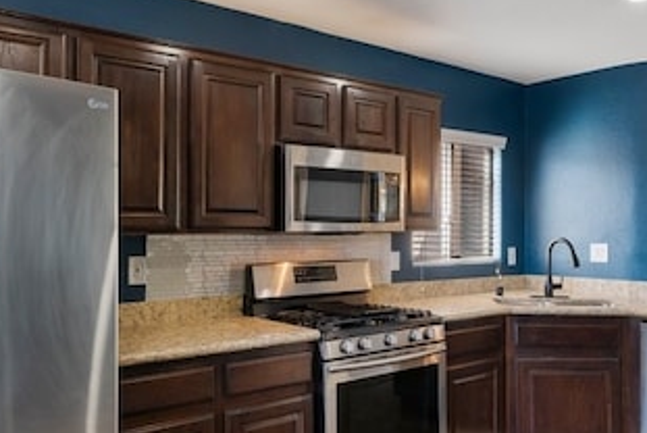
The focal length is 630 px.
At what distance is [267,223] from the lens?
9.73 ft

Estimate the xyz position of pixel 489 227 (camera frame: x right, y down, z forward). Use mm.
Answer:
(1224, 90, 4543)

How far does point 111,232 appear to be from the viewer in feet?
6.52

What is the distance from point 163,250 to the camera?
295 cm

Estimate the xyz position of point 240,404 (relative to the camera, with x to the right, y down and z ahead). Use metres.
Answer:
(-0.32, 0.74, 2.46)

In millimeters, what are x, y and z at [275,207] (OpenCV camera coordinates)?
(-221, -39, 3006)

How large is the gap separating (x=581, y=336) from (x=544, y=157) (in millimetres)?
1626

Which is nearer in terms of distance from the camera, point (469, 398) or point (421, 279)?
point (469, 398)

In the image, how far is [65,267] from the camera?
73.7 inches

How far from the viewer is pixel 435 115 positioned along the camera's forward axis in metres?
3.71

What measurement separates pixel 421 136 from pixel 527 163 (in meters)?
1.50

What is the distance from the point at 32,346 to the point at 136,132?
1053 mm

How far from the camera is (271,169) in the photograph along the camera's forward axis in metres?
2.99

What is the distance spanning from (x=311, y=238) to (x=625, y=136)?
2.30 m

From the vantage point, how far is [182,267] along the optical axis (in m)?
3.01

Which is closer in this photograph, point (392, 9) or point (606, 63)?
point (392, 9)

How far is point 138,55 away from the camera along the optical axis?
2596mm

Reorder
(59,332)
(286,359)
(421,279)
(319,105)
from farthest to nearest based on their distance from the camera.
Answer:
(421,279) > (319,105) > (286,359) > (59,332)

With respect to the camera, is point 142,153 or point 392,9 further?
point 392,9

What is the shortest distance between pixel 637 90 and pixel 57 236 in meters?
3.76

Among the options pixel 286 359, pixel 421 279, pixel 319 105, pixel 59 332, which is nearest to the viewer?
pixel 59 332

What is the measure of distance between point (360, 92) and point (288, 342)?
1.42 m

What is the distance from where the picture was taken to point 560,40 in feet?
12.1
